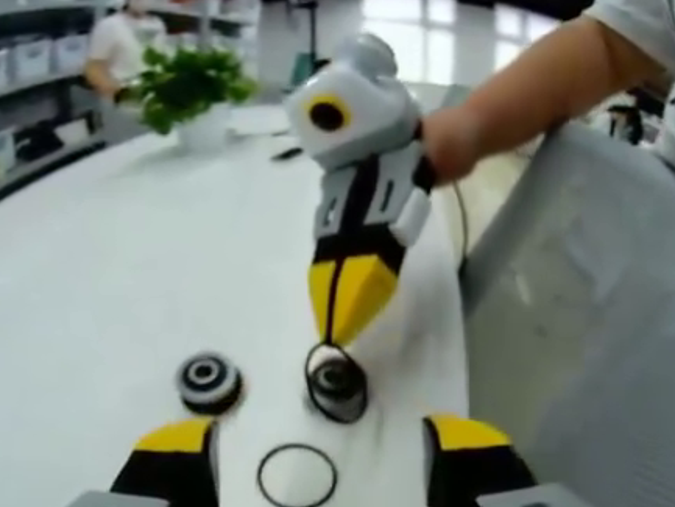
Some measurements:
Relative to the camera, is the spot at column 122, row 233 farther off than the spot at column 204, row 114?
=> No
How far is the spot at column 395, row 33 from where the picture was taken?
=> It's 393.2 centimetres away.
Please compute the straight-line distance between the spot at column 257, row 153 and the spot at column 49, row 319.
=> roughly 61.4 centimetres
